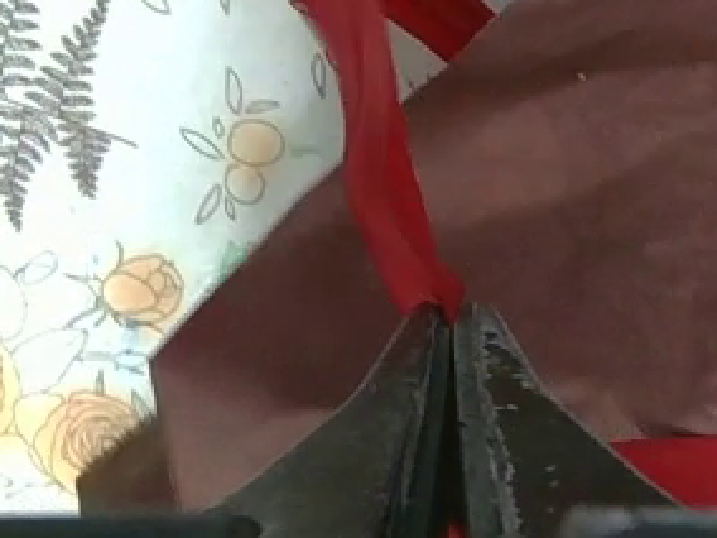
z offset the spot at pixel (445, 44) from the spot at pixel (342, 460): 15 cm
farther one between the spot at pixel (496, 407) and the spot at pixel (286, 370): the spot at pixel (286, 370)
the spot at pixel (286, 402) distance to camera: 20 cm
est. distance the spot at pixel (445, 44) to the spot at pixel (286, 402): 9 cm
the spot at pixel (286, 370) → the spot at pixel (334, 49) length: 8 cm
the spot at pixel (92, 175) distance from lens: 26 cm
